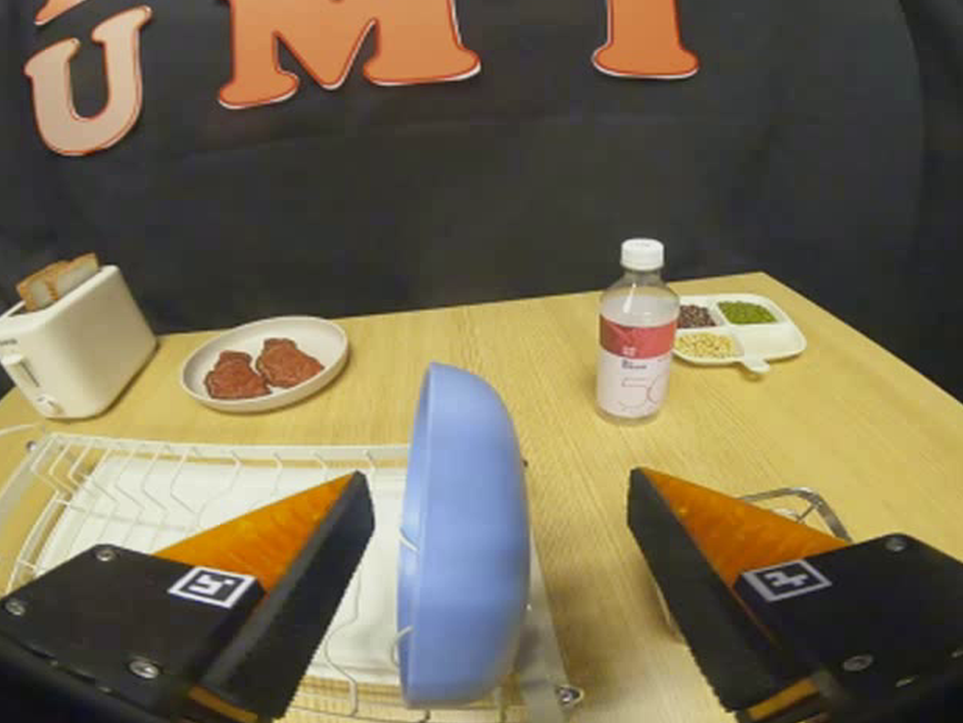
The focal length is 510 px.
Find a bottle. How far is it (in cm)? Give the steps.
Position in the image: (636, 339)
Edge pixels: (599, 325), (675, 336)
Apparent size = √((675 − 599)² + (336 − 325)²) = 77 px
Real size ≈ 5.8 cm
Depth = focal length × real size / apparent size = 510 × 5.8 / 77 = 38.4 cm
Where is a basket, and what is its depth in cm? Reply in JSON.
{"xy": [799, 502], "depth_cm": 27.9}
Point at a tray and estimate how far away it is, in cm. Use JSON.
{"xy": [743, 330], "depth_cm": 49.7}
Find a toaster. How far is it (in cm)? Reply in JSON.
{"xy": [71, 347], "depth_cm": 43.9}
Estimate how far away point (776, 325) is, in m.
0.496
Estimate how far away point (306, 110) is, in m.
0.553
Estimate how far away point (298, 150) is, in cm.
57.8
